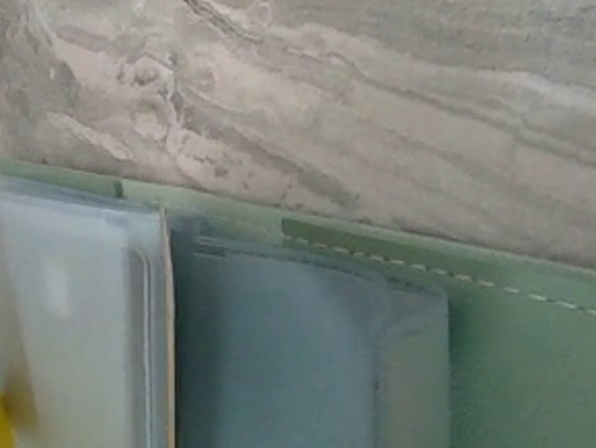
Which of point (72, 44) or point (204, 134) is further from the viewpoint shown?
point (72, 44)

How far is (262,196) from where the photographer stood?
0.402 feet

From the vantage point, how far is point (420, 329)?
0.099 meters

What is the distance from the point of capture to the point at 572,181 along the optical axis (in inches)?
3.50

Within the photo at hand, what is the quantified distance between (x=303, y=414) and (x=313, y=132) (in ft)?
0.126

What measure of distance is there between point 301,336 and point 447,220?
24mm

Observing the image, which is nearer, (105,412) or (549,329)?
(549,329)

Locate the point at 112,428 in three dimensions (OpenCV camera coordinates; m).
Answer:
(-0.031, 0.034, 0.132)

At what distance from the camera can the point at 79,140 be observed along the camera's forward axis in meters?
0.161

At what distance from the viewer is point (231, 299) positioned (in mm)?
117

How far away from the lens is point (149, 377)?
123 mm

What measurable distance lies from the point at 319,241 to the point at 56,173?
0.258 feet

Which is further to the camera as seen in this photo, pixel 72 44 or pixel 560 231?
pixel 72 44

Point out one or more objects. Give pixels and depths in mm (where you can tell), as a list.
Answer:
- credit card [169,327]
- pale green card holder [572,409]: 90 mm

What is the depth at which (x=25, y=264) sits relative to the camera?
14.7 centimetres

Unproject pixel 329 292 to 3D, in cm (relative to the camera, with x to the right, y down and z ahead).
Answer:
(0.4, 0.9, 10.5)

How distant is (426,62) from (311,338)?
37 millimetres

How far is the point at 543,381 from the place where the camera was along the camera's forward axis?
0.092 m
